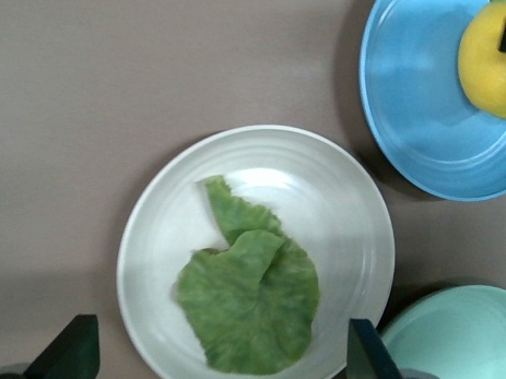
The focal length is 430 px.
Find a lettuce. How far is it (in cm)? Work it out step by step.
Position in the image: (247, 295)
Edge pixels: (226, 372), (273, 213)
Span in the image = √((273 - 226)² + (372 - 213)²) = 166 px
Real span ≈ 11.9 cm
Distance = focal length · real span / span in the image = 430 · 11.9 / 166 = 30.8 cm
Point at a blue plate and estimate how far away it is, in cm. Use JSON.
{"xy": [422, 77], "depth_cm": 33.1}
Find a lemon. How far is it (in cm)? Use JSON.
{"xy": [503, 58], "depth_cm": 29.7}
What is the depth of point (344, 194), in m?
0.312
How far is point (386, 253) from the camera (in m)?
0.314
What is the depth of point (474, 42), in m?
0.308
